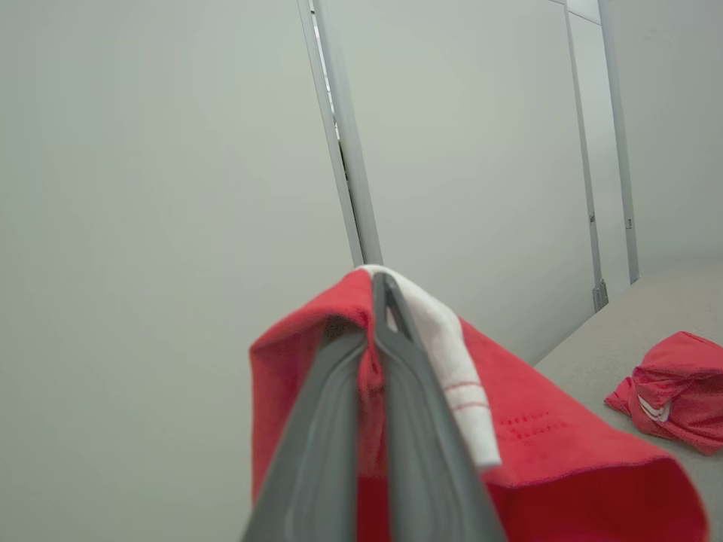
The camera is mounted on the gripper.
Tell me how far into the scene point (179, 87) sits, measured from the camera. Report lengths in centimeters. About 52.0 cm
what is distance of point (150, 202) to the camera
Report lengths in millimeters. About 515 mm
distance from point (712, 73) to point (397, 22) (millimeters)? About 821 mm
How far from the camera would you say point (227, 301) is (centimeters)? About 58.4 cm
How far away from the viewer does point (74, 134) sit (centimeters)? About 45.8 cm
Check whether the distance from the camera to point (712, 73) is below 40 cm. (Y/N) N
